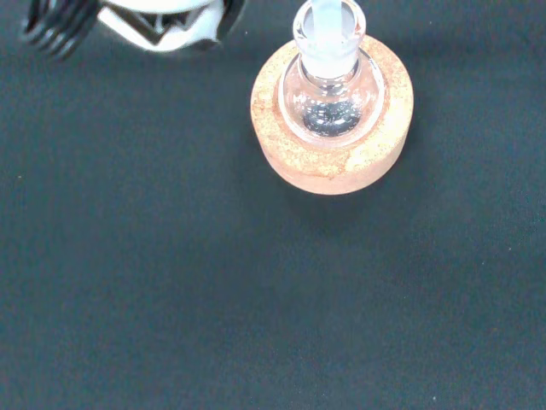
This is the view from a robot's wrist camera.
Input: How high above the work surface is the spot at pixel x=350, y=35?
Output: 7.9 cm.
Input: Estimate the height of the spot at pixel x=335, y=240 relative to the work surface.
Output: 0.0 cm.
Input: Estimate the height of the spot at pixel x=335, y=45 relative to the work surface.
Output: 7.7 cm.
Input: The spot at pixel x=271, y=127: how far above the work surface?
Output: 3.0 cm.
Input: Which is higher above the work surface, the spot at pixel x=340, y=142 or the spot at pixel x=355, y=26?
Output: The spot at pixel x=355, y=26.
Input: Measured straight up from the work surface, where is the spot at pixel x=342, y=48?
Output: 7.5 cm.
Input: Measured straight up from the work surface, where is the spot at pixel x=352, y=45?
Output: 7.4 cm.
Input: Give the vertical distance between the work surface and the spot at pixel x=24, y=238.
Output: 0.0 cm.
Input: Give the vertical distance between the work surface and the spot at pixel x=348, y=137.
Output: 3.0 cm.
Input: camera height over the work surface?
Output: 25.9 cm.
